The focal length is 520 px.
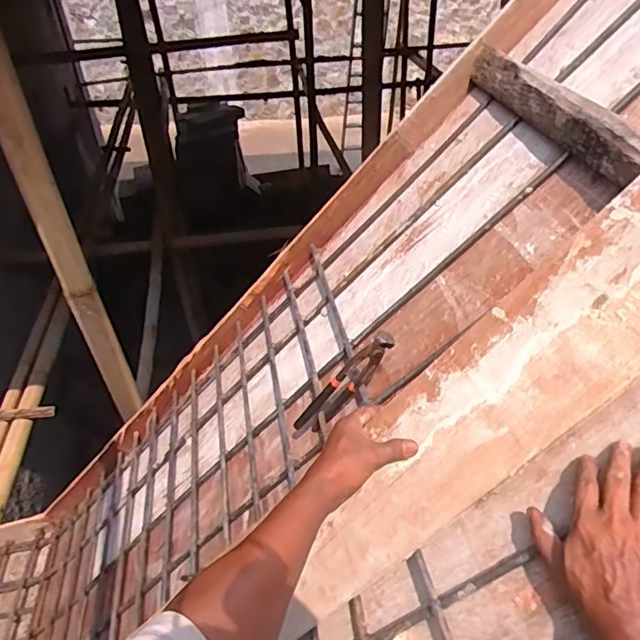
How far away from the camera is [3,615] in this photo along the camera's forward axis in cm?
145.4

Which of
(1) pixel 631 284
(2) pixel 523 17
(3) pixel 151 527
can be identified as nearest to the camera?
(1) pixel 631 284

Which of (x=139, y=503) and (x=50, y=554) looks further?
(x=50, y=554)

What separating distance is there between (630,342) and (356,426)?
0.951ft

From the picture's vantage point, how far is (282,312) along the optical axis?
1.118m

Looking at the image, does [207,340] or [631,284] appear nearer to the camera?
[631,284]

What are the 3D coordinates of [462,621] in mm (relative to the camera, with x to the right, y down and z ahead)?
(144, 304, 531)

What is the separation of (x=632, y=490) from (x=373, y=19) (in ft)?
6.624

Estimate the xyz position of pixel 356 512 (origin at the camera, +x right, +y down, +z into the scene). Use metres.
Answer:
(0.042, 0.226, 0.613)

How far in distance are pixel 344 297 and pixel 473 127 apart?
1.225 feet

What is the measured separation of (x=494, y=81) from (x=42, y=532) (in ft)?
5.616

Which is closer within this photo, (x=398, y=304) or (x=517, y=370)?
(x=517, y=370)

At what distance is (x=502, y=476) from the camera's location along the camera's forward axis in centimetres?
50.5

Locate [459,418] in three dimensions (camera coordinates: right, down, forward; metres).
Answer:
(0.149, 0.105, 0.557)

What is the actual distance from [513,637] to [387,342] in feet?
1.152

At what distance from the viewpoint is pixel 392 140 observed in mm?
998

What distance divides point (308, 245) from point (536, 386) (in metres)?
0.680

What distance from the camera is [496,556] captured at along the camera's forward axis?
1.742 feet

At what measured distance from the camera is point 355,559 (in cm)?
59.0

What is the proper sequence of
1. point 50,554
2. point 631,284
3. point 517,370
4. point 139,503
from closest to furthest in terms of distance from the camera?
point 631,284 → point 517,370 → point 139,503 → point 50,554

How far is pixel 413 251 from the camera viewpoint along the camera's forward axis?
0.871 m

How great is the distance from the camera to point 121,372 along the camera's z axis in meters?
1.785

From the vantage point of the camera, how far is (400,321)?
2.656ft
